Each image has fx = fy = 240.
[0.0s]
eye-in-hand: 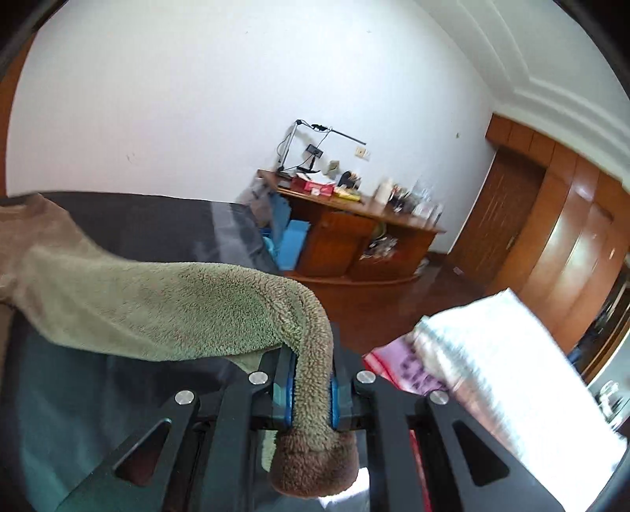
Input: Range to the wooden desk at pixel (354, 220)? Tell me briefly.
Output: 1.55 m from the camera.
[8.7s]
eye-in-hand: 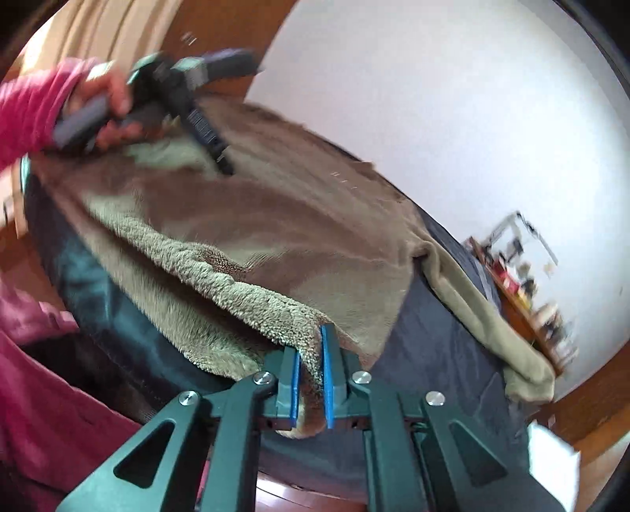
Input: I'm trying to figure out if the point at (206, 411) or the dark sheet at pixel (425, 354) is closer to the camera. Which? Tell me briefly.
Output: Going with the point at (206, 411).
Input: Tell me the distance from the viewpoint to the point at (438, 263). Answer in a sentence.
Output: The depth is 0.33 m.
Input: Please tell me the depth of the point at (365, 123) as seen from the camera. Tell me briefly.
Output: About 1.41 m from the camera.
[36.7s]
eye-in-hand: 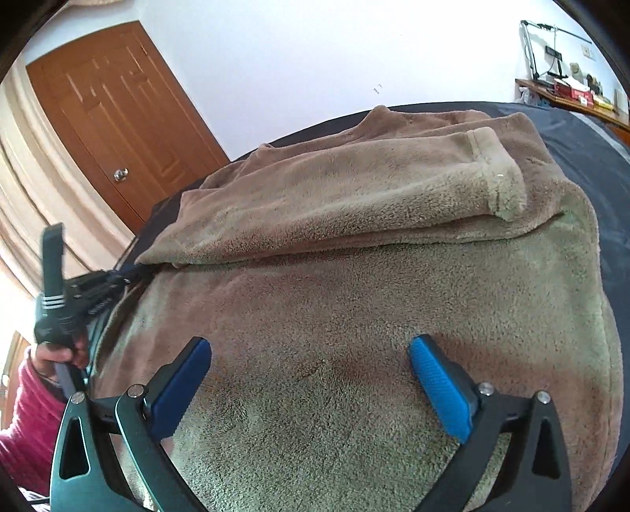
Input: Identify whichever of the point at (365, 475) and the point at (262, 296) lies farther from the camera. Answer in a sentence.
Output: It would be the point at (262, 296).
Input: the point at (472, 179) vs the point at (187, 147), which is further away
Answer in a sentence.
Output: The point at (187, 147) is further away.
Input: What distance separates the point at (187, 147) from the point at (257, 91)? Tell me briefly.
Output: approx 0.61 m
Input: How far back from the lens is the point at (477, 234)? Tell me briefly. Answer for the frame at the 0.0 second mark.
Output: 3.09 m.
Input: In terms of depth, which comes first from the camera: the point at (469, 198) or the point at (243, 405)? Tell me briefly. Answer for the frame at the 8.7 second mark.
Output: The point at (243, 405), by the look of it.
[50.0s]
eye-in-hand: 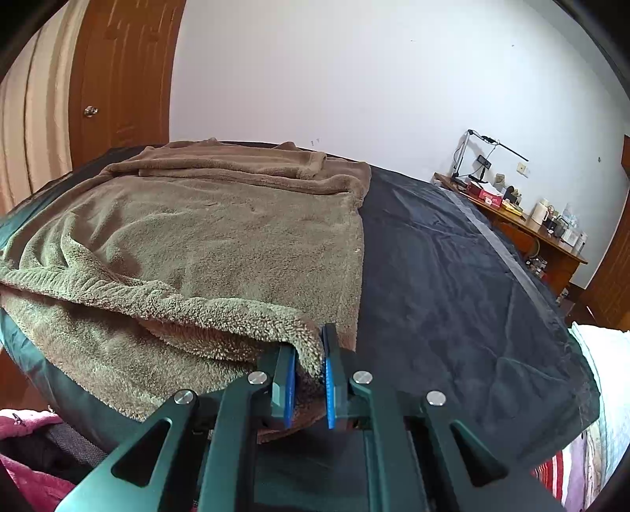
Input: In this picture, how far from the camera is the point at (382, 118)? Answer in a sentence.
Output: It's roughly 1.32 m from the lens.
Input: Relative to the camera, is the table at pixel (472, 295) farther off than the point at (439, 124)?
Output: No.
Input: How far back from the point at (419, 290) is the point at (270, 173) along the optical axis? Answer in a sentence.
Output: It's 0.11 m deeper.
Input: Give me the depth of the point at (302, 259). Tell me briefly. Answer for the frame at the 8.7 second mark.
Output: About 0.21 m.
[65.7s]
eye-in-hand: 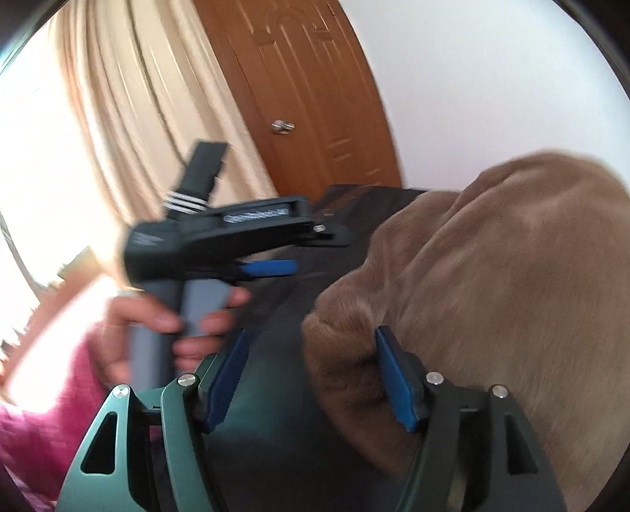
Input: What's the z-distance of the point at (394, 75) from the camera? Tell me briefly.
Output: 1.08 m or so.
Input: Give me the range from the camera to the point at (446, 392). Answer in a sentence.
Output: It's about 0.07 m away.
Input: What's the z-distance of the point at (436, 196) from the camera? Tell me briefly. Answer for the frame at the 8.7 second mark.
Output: Around 1.48 m.
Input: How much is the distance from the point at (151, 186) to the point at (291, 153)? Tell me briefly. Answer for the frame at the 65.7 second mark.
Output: approx 0.68 m
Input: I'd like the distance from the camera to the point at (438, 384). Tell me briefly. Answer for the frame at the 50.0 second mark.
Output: 0.14 m or so.
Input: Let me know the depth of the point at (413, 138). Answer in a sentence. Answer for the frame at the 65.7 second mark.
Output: I'd say 1.30 m.
